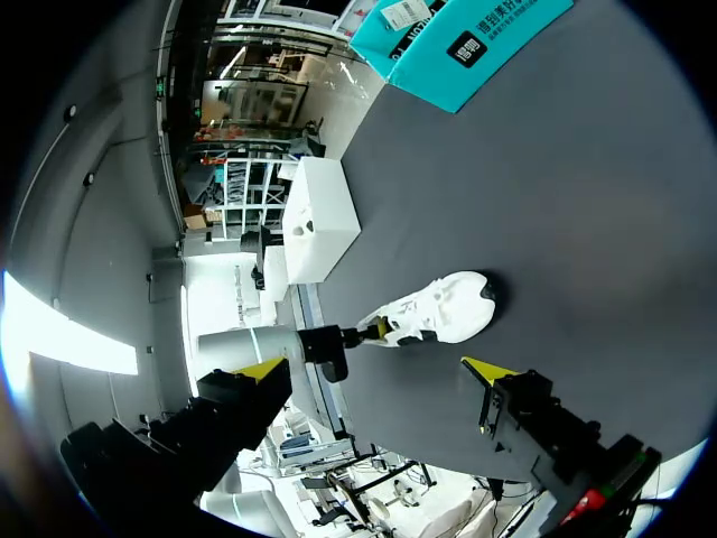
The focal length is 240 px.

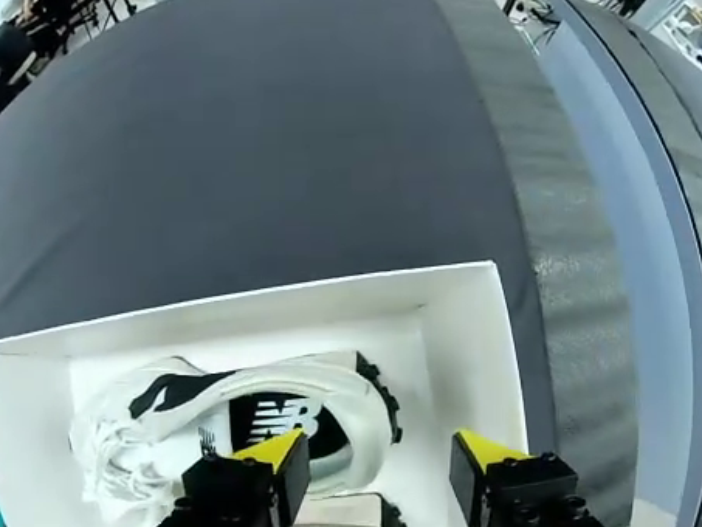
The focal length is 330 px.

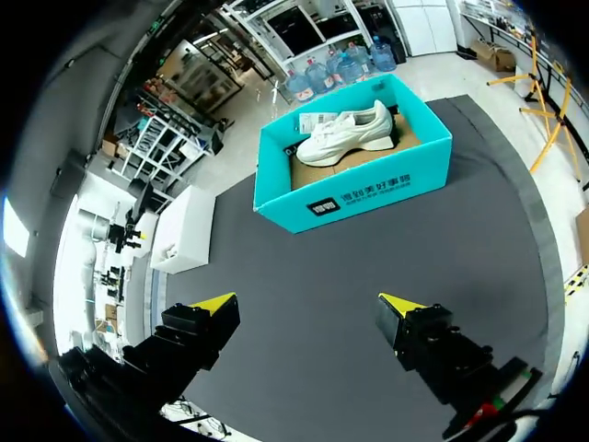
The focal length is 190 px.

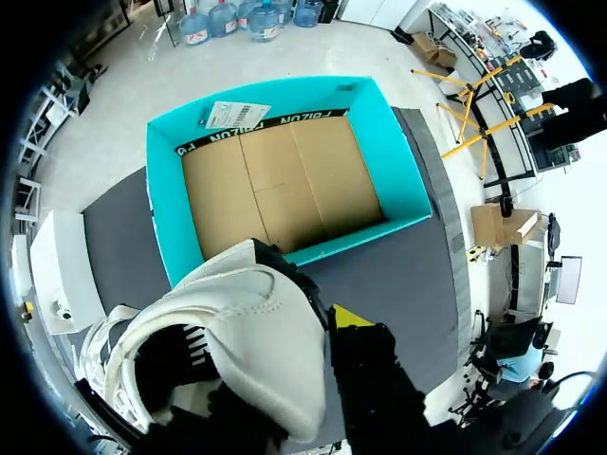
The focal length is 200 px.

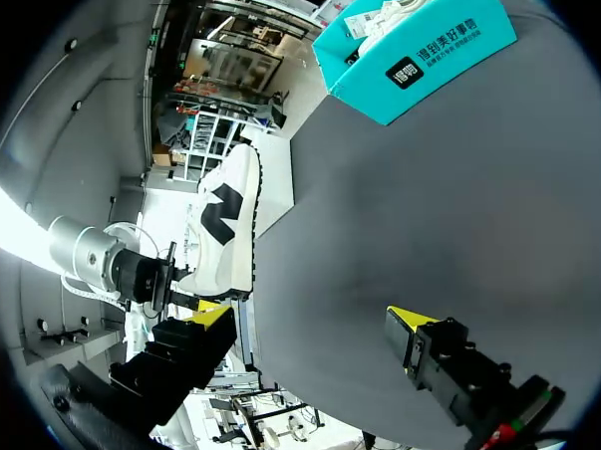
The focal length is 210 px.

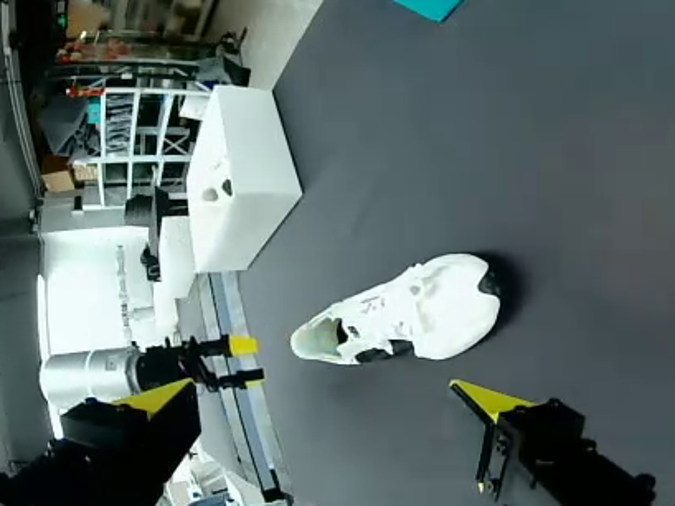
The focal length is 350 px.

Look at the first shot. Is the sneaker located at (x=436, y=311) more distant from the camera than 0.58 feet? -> yep
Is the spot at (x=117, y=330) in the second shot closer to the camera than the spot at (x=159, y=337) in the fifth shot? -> nope
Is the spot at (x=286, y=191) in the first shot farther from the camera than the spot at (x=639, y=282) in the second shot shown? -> yep
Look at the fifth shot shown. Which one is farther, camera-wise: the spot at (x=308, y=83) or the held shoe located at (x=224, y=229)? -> the spot at (x=308, y=83)
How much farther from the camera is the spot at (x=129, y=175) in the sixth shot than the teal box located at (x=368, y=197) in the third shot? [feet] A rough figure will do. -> 12 feet
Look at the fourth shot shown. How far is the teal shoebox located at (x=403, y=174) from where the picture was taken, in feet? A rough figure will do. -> 1 foot
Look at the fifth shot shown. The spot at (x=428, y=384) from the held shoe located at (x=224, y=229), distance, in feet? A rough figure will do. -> 1 foot
